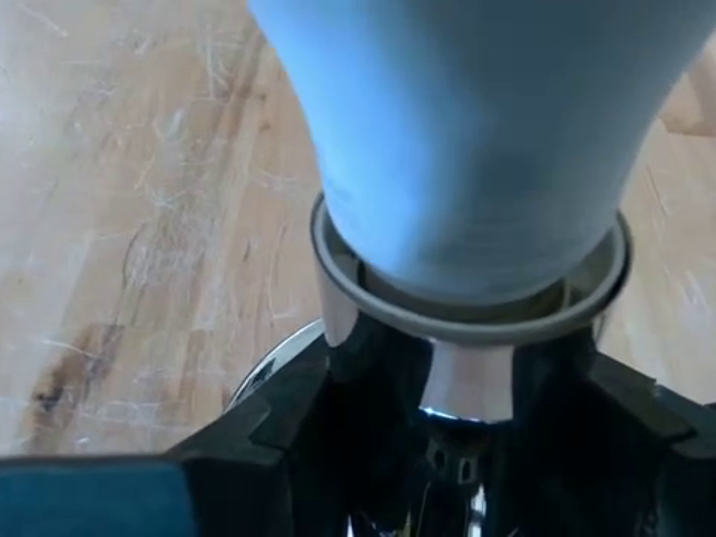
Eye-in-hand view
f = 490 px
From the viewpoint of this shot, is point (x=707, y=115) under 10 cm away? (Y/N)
N
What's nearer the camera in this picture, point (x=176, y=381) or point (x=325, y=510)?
point (x=325, y=510)
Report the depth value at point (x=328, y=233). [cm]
7.2 cm
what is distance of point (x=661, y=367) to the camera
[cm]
14.6 cm
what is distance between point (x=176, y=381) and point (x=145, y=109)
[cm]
11.1 cm
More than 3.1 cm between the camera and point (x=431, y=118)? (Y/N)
Y
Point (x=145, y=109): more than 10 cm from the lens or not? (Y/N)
Y
